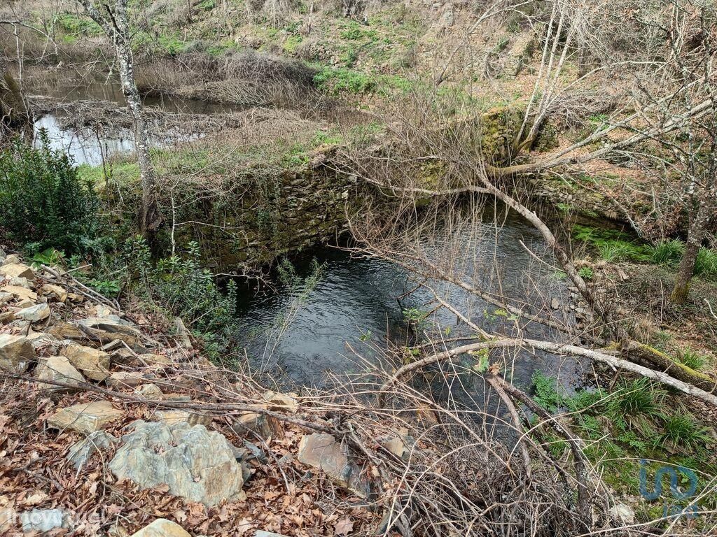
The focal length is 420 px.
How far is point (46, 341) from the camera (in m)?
3.156
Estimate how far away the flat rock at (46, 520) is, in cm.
207.8
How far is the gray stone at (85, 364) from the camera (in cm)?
313.3
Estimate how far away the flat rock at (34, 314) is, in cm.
347.5
